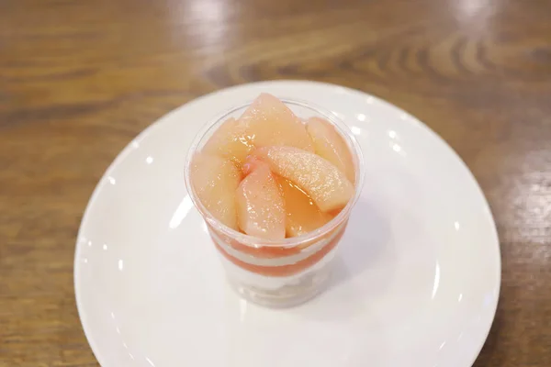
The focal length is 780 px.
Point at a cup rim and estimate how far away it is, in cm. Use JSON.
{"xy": [286, 240], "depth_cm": 32.5}
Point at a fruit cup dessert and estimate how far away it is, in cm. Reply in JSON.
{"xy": [275, 194], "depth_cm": 33.2}
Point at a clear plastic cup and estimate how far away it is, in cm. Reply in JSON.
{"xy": [288, 254], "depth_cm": 34.1}
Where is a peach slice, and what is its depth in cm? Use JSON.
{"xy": [309, 175], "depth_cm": 33.4}
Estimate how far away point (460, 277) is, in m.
0.375
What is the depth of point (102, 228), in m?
0.395
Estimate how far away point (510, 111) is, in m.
0.467
